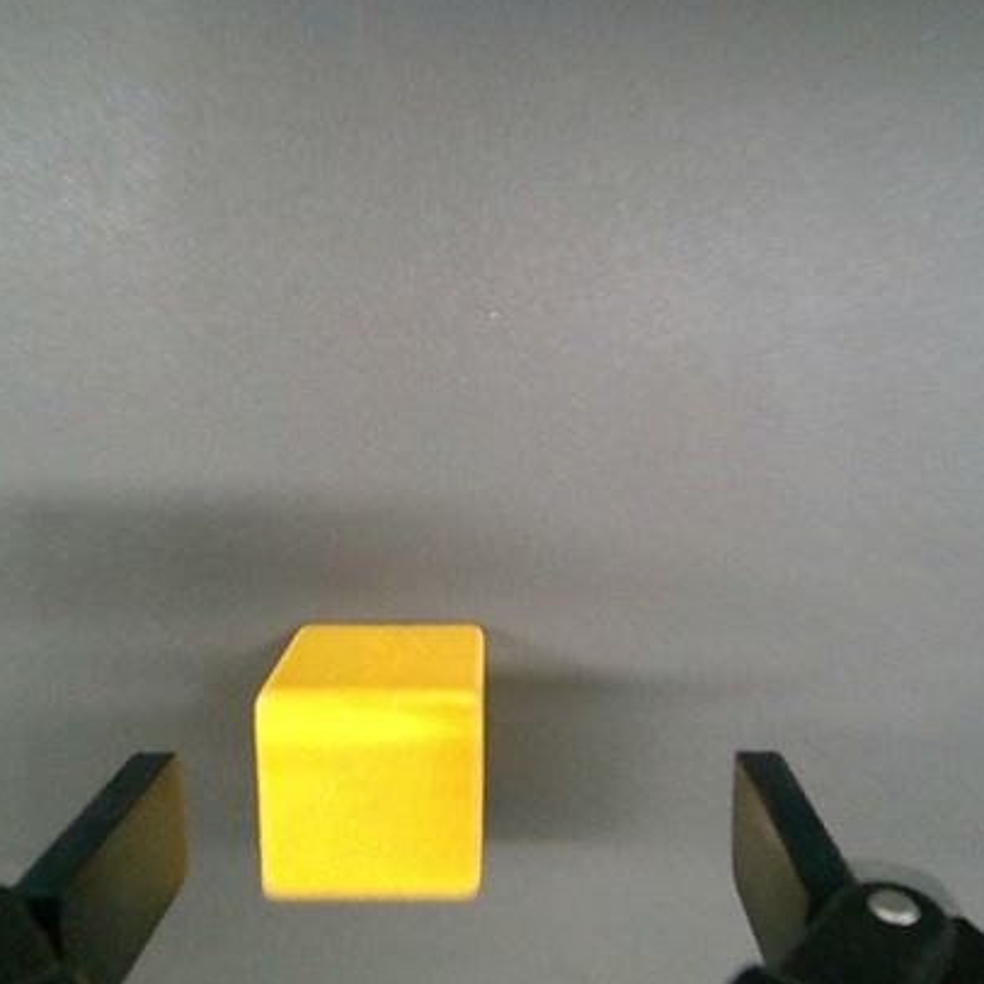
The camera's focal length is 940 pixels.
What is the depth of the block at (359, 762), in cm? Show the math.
True span ≈ 4.7 cm
Opposite edges: (255, 762), (483, 762)
Span in the image = 483 − 255 = 228 px
Distance = focal length × true span ÷ span in the image = 940 × 4.7 ÷ 228 = 19.4 cm
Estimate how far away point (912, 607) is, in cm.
26.3
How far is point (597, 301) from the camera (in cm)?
25.1
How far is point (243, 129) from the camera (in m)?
0.244
